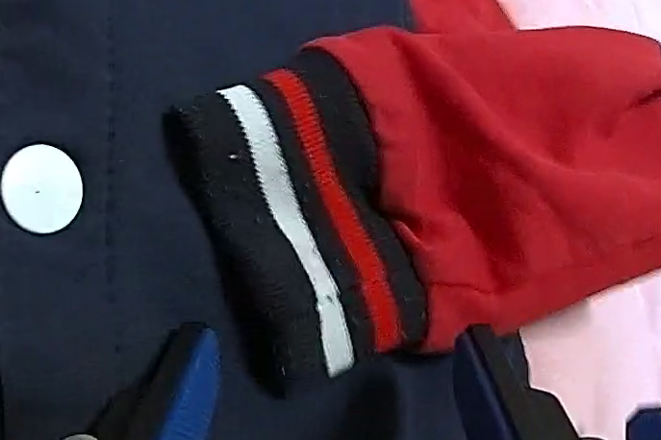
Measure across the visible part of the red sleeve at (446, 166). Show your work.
Real size ≈ 8.6 cm
Endpoints: (389, 28), (515, 329)
Apparent size = √((515 − 389)² + (329 − 28)²) = 326 px
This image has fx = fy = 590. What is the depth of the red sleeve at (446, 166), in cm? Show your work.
Distance from the camera = focal length × real size ÷ apparent size = 590 × 8.6 ÷ 326 = 15.6 cm
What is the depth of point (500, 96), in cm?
14.9
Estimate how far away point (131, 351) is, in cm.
9.9
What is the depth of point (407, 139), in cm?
14.4
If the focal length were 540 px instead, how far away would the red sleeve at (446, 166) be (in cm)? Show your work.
Distance from the camera = focal length × real size ÷ apparent size = 540 × 8.6 ÷ 326 = 14.2 cm
